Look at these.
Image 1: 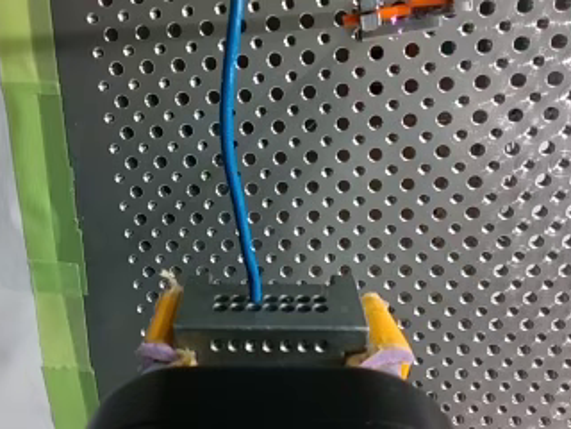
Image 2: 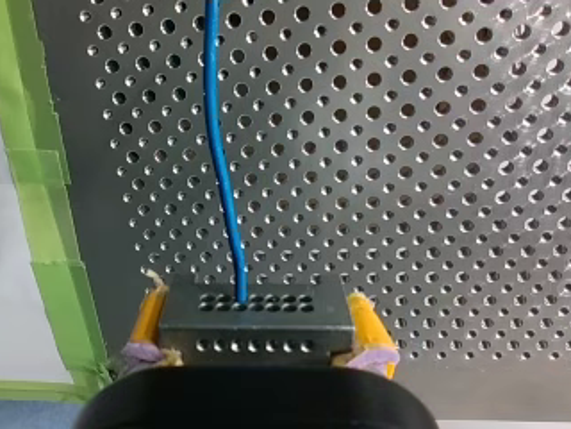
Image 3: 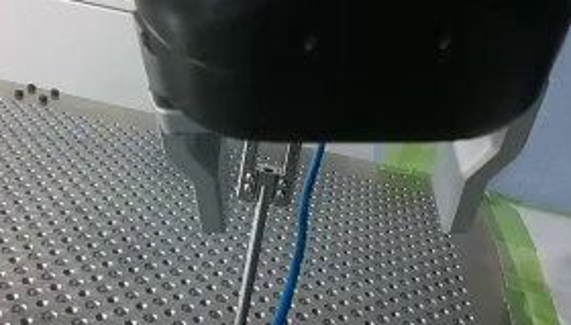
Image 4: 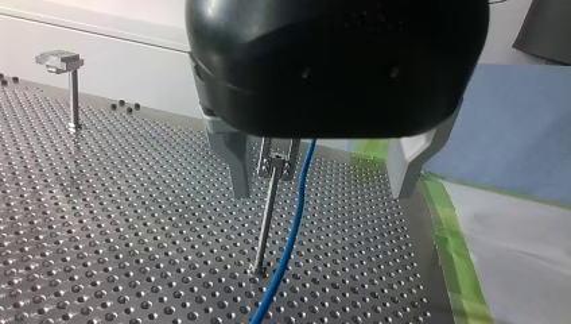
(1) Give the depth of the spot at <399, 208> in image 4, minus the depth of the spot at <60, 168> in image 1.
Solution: 23.2 cm
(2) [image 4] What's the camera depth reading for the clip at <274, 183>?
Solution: 37.1 cm
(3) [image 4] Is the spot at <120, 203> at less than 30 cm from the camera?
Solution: no
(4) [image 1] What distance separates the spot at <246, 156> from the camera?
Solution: 35.4 cm
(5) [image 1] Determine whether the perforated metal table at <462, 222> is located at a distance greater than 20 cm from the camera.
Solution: yes
